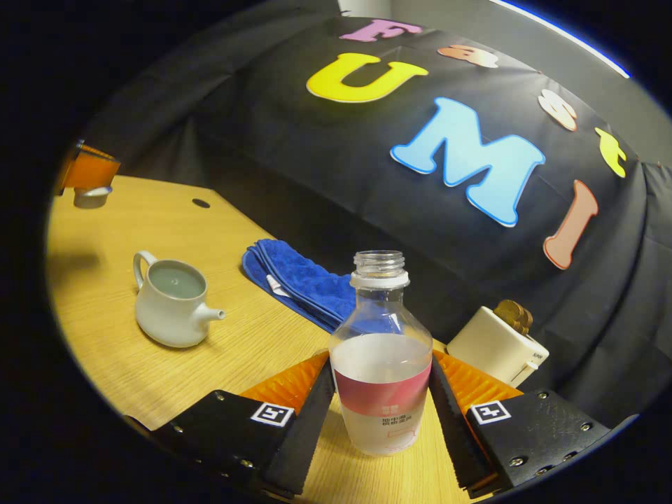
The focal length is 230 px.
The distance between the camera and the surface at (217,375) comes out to 15.4 cm.
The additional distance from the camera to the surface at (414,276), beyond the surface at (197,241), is 11.1 cm.
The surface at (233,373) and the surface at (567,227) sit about 76.9 cm from each other.
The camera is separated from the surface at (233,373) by 16.7 cm.
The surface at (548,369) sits 37.5 cm from the camera.
